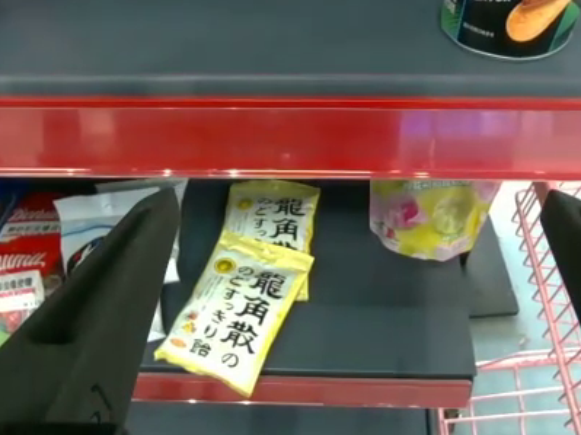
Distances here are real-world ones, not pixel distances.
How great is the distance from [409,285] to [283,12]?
1.438 ft

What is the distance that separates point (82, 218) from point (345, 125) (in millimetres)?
530

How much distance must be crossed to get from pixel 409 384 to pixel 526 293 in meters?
0.716

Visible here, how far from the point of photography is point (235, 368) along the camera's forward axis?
0.549m

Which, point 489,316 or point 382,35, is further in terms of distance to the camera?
point 489,316

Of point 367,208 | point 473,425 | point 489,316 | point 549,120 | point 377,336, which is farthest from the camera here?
point 489,316

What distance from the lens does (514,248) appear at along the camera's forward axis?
3.931 ft

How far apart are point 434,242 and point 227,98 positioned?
44.8cm

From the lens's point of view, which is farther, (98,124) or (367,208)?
(367,208)

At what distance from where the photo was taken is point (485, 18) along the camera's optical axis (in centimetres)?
21.4

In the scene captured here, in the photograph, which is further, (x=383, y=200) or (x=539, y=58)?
(x=383, y=200)

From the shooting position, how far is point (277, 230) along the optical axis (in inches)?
25.97

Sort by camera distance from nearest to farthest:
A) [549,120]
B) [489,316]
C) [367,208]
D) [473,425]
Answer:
[549,120] → [367,208] → [473,425] → [489,316]

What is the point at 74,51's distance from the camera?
0.253 m

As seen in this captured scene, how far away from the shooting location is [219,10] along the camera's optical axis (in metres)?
0.272

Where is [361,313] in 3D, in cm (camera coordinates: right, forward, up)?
(9.0, 60.2, -12.2)

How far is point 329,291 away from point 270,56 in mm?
429

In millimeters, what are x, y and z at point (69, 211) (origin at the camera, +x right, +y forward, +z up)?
(-295, 660, 7)

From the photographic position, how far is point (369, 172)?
9.25 inches

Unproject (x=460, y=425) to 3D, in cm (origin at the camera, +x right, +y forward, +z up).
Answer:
(34.5, 94.6, -42.3)

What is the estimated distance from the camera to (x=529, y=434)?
964 mm

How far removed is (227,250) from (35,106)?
42.4 centimetres

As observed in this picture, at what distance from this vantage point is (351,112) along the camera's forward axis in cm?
22.3
